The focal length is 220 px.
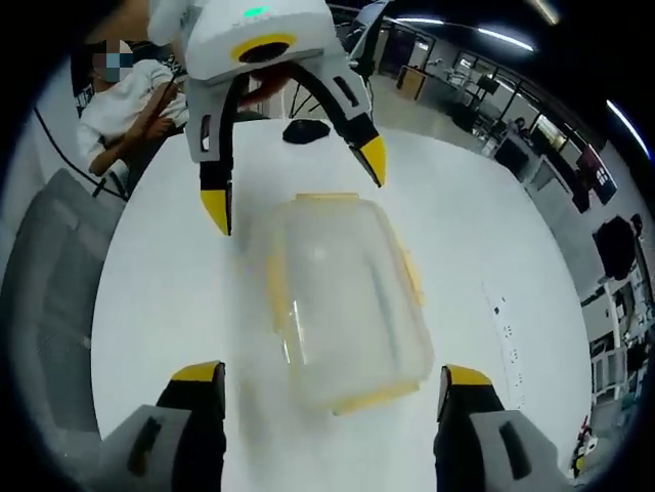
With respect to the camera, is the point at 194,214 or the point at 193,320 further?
the point at 194,214

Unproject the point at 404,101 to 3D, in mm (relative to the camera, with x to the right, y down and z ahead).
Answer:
(1396, -2913, 2965)

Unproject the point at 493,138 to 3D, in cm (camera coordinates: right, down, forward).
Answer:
(337.3, -250.1, 288.0)

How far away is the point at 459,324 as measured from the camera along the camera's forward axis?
0.236 metres

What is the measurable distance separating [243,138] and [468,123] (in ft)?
15.119

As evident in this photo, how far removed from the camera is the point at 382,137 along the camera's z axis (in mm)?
438

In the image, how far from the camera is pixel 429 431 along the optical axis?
0.539 feet

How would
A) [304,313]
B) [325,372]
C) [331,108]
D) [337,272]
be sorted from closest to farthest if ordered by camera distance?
[331,108] < [325,372] < [304,313] < [337,272]

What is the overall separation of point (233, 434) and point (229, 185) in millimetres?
224

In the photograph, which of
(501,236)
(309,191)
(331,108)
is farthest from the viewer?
(501,236)

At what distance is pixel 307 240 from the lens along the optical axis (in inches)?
10.25

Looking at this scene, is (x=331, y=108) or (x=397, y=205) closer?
(x=331, y=108)

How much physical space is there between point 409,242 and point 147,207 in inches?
16.18

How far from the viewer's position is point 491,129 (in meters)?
2.853

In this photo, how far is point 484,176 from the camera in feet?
1.552

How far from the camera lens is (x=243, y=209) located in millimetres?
271

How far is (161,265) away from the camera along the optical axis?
8.29 inches

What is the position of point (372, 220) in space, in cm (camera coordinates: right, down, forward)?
(6.1, -5.6, 29.3)

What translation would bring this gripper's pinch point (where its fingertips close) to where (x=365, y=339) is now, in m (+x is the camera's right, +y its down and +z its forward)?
(0.028, 0.026, 0.084)

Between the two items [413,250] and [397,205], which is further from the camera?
[397,205]

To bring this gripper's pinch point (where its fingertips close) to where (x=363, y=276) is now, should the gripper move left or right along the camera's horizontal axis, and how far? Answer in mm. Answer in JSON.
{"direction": "right", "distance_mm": 30}

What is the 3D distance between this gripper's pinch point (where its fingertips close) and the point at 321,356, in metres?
0.081

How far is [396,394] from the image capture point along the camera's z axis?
13.1 centimetres

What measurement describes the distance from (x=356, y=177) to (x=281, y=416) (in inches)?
13.67

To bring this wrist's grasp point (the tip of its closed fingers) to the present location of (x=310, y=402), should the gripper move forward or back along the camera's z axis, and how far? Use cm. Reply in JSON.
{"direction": "forward", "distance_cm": 4.5}

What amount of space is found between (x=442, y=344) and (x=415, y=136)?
0.524m

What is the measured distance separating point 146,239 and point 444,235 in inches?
17.75
